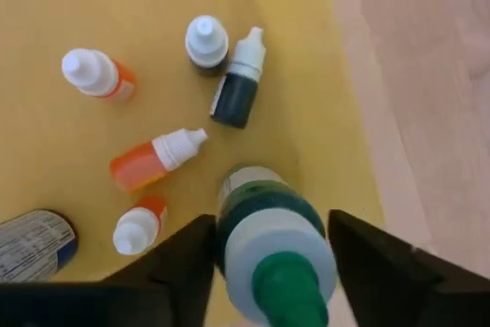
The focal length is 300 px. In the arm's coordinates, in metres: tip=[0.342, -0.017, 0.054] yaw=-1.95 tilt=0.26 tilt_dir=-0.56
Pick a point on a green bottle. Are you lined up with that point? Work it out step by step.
Green bottle: pixel (271, 237)
Spot straight below the gripper: (274, 221)
Error right in the picture: about -0.007 m
Error up in the picture: about 0.006 m (measured in the arm's xy plane; from this camera angle, the point appears below the landing spot)
Picture right, in the arm's axes = (cos(yaw), sin(yaw)) = (cos(-1.95), sin(-1.95)) = (-0.370, -0.929)
Picture up, in the arm's axes = (-sin(yaw), cos(yaw)) = (0.929, -0.370)
Move = error right * picture right + error up * picture up = -0.007 * (-0.370, -0.929) + 0.006 * (0.929, -0.370) = (0.008, 0.004) m
Target = tip + move = (0.342, -0.017) + (0.008, 0.004) = (0.350, -0.013) m
Distance to move = sqrt(0.008^2 + 0.004^2) = 0.009 m
Lined up (within 0.02 m)? 0.009 < 0.02, so yes
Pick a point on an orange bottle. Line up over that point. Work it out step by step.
Orange bottle: pixel (155, 156)
Spot straight below the gripper: (274, 221)
Error right in the picture: about -0.053 m
Error up in the picture: about 0.021 m
Picture right, in the arm's axes = (cos(yaw), sin(yaw)) = (cos(-1.95), sin(-1.95)) = (-0.370, -0.929)
Picture up, in the arm's axes = (-sin(yaw), cos(yaw)) = (0.929, -0.370)
Move = error right * picture right + error up * picture up = -0.053 * (-0.370, -0.929) + 0.021 * (0.929, -0.370) = (0.039, 0.041) m
Target = tip + move = (0.342, -0.017) + (0.039, 0.041) = (0.381, 0.024) m
Distance to move = sqrt(0.039^2 + 0.041^2) = 0.057 m
Lined up already (within 0.02 m)? 0.057 >= 0.02, so no
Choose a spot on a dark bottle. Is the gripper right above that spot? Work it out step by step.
Dark bottle: pixel (239, 89)
Spot straight below the gripper: (274, 221)
Error right in the picture: about -0.012 m
Error up in the picture: about 0.053 m
Picture right, in the arm's axes = (cos(yaw), sin(yaw)) = (cos(-1.95), sin(-1.95)) = (-0.370, -0.929)
Picture up, in the arm's axes = (-sin(yaw), cos(yaw)) = (0.929, -0.370)
Move = error right * picture right + error up * picture up = -0.012 * (-0.370, -0.929) + 0.053 * (0.929, -0.370) = (0.054, -0.008) m
Target = tip + move = (0.342, -0.017) + (0.054, -0.008) = (0.396, -0.025) m
Distance to move = sqrt(0.054^2 + (-0.008)^2) = 0.055 m
Lined up (within 0.02 m)? 0.055 >= 0.02, so no
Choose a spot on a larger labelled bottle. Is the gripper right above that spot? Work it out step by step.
Larger labelled bottle: pixel (9, 245)
Spot straight below the gripper: (274, 221)
Error right in the picture: about -0.103 m
Error up in the picture: about -0.013 m
Picture right, in the arm's axes = (cos(yaw), sin(yaw)) = (cos(-1.95), sin(-1.95)) = (-0.370, -0.929)
Picture up, in the arm's axes = (-sin(yaw), cos(yaw)) = (0.929, -0.370)
Move = error right * picture right + error up * picture up = -0.103 * (-0.370, -0.929) + (-0.013) * (0.929, -0.370) = (0.026, 0.100) m
Target = tip + move = (0.342, -0.017) + (0.026, 0.100) = (0.368, 0.083) m
Distance to move = sqrt(0.026^2 + 0.100^2) = 0.103 m
Lined up (within 0.02 m)? 0.103 >= 0.02, so no
